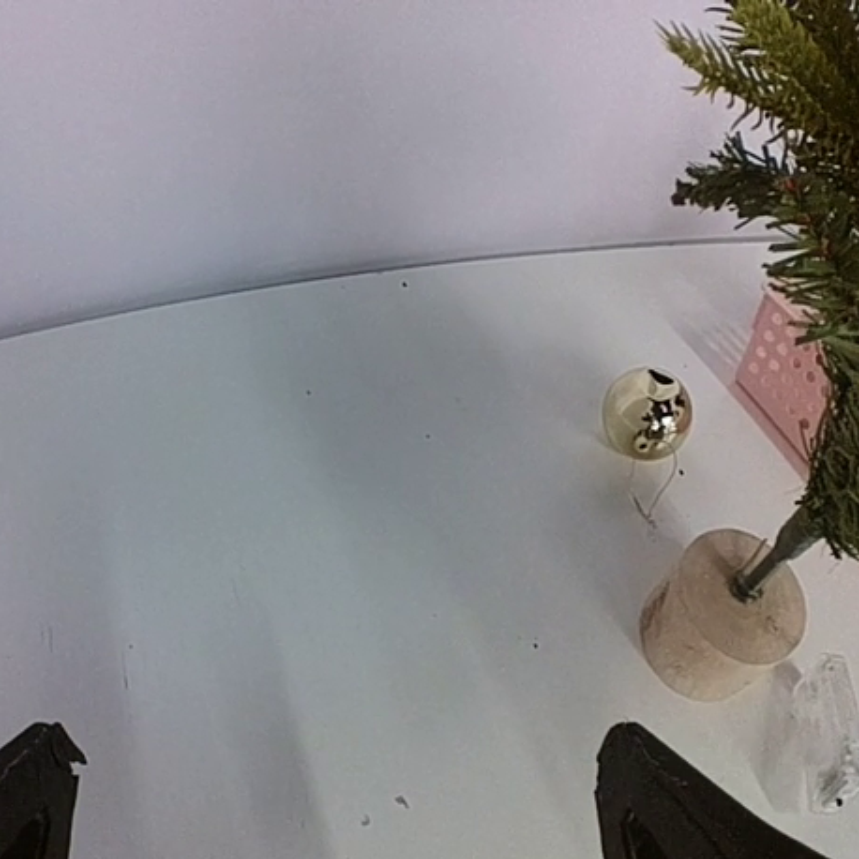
Q: Align with the gold ball at (648, 402): left or right? Tell me briefly.
A: The gold ball at (648, 402)? right.
Q: How far ahead of the fingertips is the gold ball at (648, 402), measured along the gripper's pointing direction? Answer in a sentence.
A: That'd be 25.7cm.
